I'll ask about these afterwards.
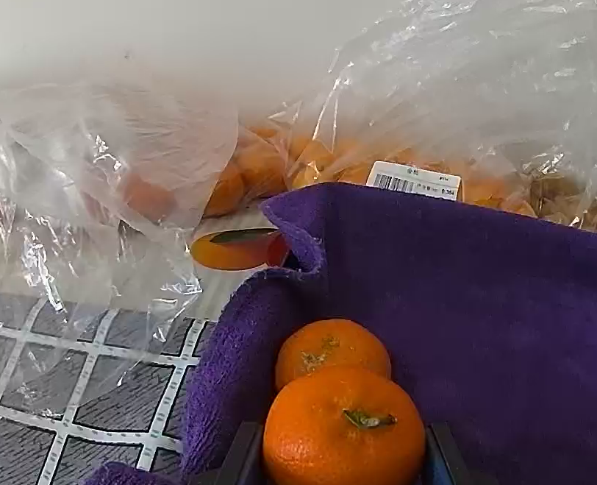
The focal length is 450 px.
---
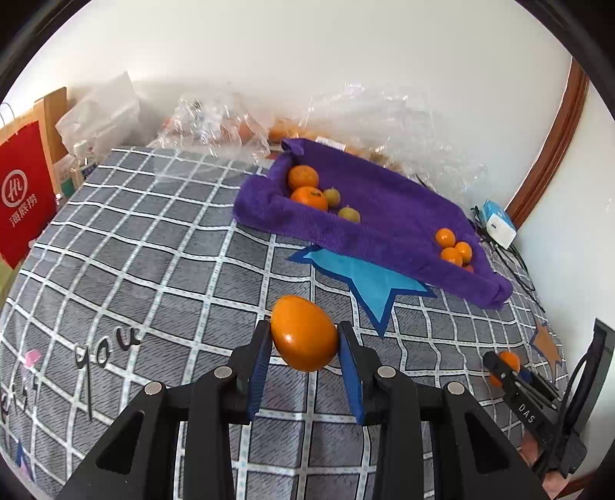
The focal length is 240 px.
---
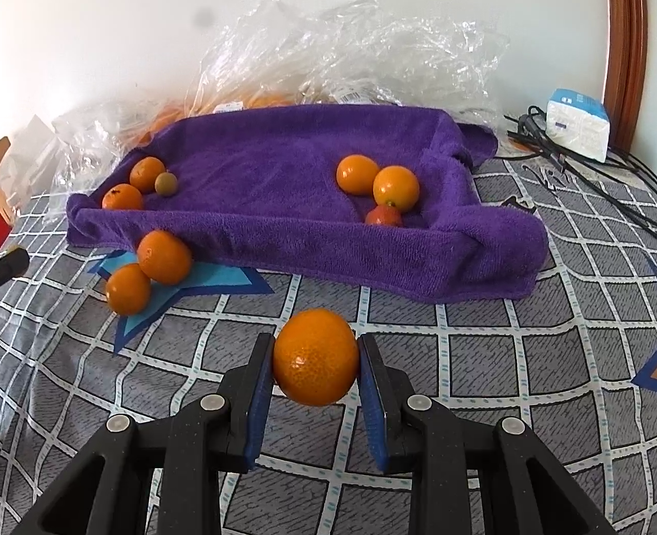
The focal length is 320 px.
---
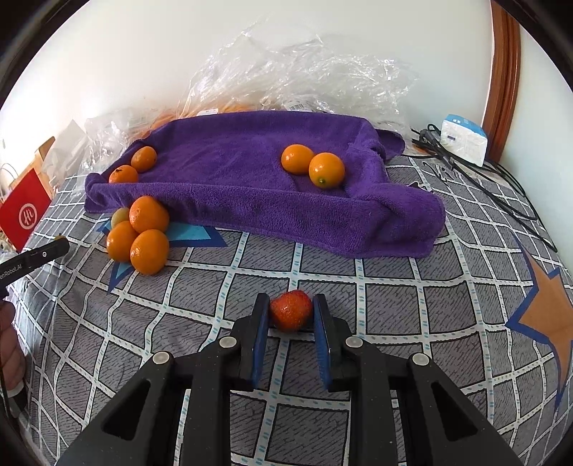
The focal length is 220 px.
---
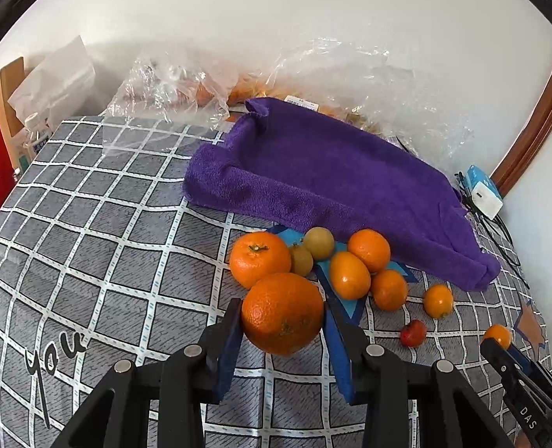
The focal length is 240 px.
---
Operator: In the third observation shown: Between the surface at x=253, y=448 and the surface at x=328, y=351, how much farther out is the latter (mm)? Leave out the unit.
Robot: 31
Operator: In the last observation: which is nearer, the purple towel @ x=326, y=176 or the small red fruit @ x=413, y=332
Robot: small red fruit
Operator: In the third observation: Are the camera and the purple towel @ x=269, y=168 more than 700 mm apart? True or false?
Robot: false
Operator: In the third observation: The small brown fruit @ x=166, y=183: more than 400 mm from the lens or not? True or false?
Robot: false
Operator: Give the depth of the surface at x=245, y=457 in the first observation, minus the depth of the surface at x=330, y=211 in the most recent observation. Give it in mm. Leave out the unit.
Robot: -104
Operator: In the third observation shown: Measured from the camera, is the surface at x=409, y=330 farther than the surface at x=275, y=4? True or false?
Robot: false
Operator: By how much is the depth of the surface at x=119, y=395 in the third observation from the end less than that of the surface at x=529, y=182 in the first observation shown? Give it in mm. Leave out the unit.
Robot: 147
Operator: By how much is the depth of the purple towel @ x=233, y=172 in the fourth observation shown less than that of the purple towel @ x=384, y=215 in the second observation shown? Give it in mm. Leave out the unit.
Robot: 95
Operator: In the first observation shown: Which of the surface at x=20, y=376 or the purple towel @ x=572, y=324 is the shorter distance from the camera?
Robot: surface at x=20, y=376
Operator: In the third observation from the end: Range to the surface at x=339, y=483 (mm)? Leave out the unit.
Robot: 108
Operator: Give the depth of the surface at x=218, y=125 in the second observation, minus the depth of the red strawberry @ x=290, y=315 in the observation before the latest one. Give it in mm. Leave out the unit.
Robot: 194
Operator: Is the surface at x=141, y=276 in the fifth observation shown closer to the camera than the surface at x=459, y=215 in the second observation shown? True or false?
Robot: true
